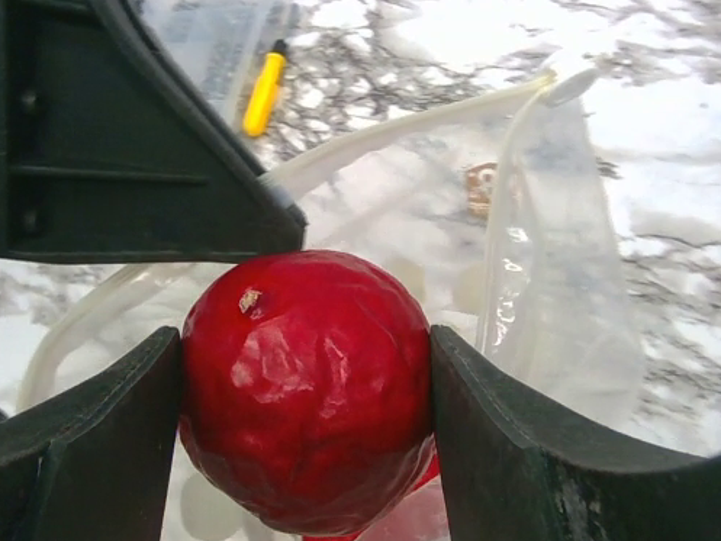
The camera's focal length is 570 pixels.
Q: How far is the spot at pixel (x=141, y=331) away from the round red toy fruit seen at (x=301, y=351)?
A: Best guess: 35.4 cm.
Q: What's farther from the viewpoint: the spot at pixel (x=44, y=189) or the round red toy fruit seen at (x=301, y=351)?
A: The more distant is the spot at pixel (x=44, y=189).
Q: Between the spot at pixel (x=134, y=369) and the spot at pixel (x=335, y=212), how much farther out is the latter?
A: 33.5 cm, approximately.
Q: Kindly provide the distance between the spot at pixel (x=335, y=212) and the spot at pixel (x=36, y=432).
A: The distance is about 37.2 cm.
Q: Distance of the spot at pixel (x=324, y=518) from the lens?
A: It's roughly 12.9 cm from the lens.
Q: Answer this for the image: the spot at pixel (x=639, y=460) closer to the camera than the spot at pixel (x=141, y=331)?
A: Yes
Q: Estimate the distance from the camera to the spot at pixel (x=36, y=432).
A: It's about 8.1 cm away.
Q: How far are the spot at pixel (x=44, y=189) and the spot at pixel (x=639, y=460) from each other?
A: Roughly 14.4 cm.
